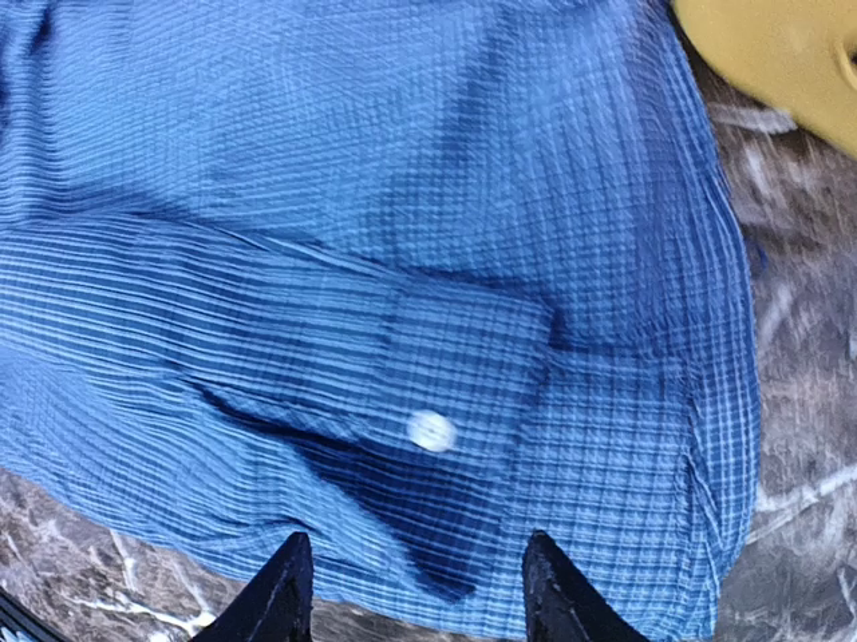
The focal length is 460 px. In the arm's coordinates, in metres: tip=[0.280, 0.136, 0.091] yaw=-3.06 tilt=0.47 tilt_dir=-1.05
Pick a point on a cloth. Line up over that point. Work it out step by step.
Cloth: at (299, 226)
Going straight down, the gripper lands at: (455, 467)
Offset right in the image: about -0.064 m
Offset up in the image: about 0.088 m
Image right, in the arm's axes = (cos(yaw), sin(yaw)) = (cos(-3.06), sin(-3.06)) = (-0.997, -0.082)
Image up, in the arm's axes = (-sin(yaw), cos(yaw)) = (0.082, -0.997)
Move = offset right * image right + offset up * image up = -0.064 * (-0.997, -0.082) + 0.088 * (0.082, -0.997) = (0.071, -0.082) m
Goal = tip + move = (0.280, 0.136) + (0.071, -0.082) = (0.351, 0.054) m
Distance to move = sqrt(0.071^2 + (-0.082)^2) = 0.108 m
Already lined up (within 0.02 m)? 0.108 >= 0.02, so no
